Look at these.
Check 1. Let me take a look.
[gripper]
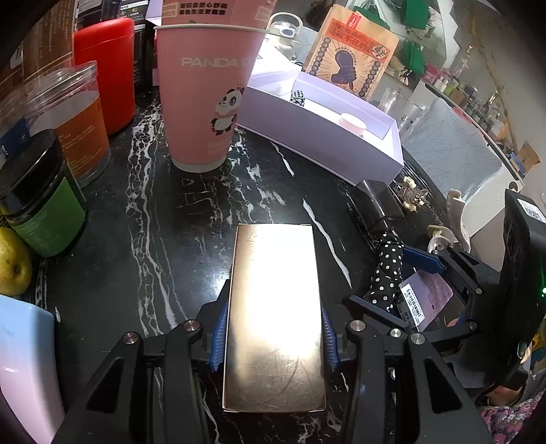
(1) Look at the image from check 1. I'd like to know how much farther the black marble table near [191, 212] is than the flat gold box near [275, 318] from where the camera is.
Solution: 6.9 centimeters
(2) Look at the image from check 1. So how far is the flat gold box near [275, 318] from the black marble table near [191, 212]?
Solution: 11.0 centimeters
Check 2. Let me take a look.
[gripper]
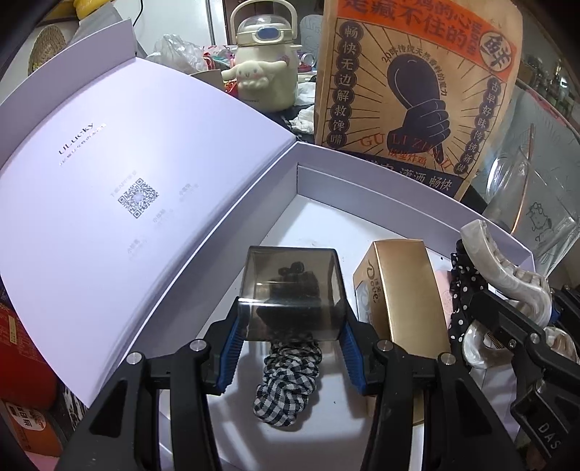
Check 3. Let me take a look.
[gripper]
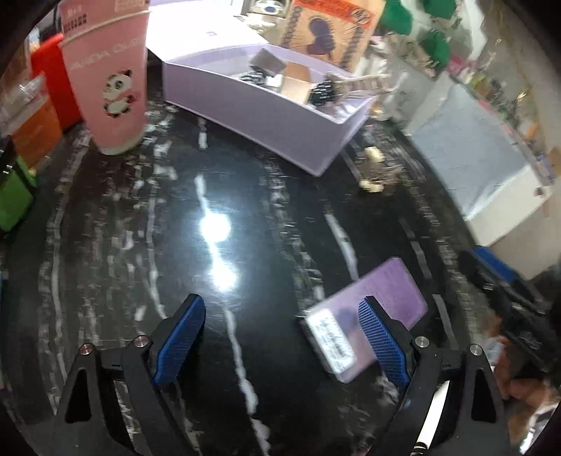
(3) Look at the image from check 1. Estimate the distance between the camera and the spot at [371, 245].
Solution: 18.7 centimeters
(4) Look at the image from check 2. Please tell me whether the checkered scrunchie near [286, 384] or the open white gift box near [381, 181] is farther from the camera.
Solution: The open white gift box
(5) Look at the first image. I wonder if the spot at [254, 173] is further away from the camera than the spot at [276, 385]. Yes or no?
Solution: Yes
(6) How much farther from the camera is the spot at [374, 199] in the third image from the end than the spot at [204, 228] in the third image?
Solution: 3.2 centimeters
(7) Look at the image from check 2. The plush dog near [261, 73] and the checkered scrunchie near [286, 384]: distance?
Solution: 32.1 centimeters
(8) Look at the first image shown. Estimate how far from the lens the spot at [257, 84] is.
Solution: 24.9 centimeters
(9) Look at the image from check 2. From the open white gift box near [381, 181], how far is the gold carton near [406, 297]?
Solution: 8.7 centimeters
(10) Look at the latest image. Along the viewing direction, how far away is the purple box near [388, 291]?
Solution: 13.1 centimeters
